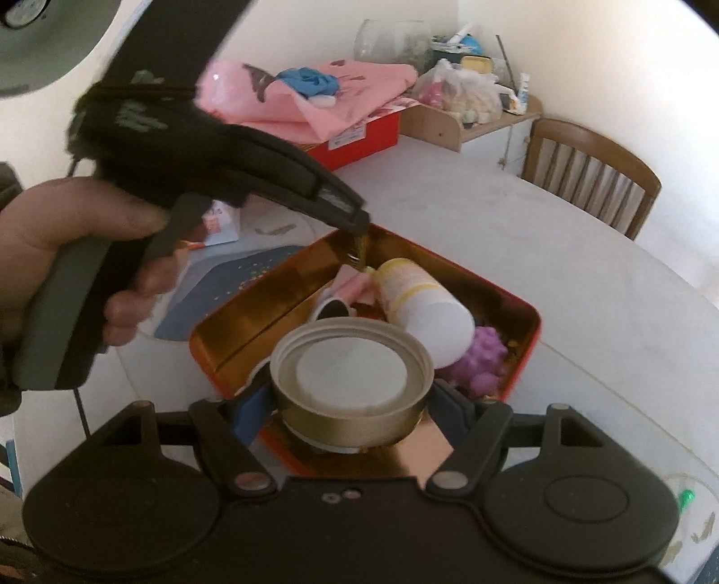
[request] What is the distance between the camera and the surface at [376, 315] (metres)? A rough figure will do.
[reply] Around 0.28 m
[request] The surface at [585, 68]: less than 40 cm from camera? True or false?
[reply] False
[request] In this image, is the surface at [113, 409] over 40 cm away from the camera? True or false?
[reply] False
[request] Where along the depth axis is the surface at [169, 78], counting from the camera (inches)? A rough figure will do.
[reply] Around 3 in
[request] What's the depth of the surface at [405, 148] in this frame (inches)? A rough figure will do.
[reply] Around 22 in
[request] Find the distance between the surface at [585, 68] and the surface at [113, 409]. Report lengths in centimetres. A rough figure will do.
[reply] Around 129 cm
